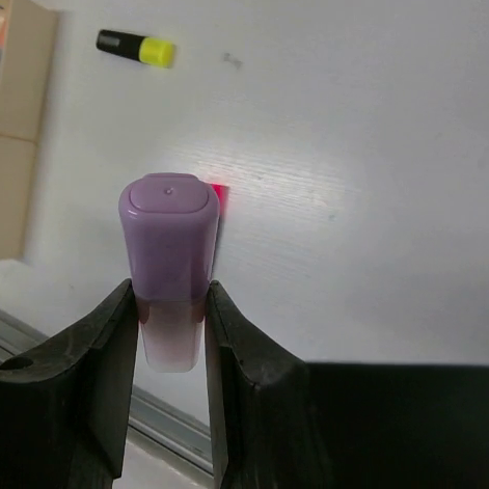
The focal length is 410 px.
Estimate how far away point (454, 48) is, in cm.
32.3
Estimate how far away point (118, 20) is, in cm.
48.1
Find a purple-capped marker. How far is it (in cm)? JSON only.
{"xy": [170, 211], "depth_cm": 9.4}
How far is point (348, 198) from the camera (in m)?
0.37
